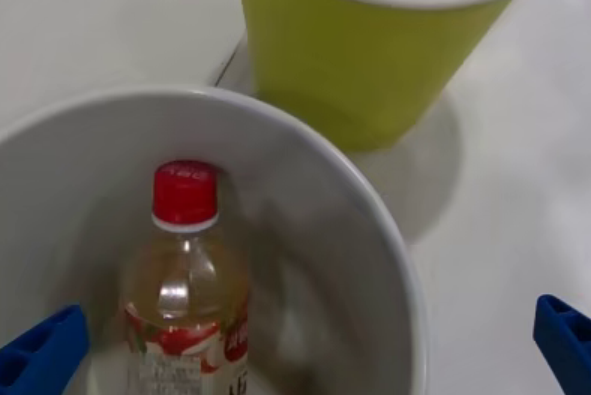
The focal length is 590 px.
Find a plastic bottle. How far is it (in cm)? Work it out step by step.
Location: (185, 307)
Opposite edges: (128, 340), (246, 340)
Size in pixels = 246 - 128 = 118 px
Actual size ≈ 6.1 cm
Distance from the camera = focal length × actual size / size in pixels = 590 × 6.1 / 118 = 30.5 cm
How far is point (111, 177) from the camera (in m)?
0.301
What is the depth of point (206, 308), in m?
0.295
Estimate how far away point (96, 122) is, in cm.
26.8
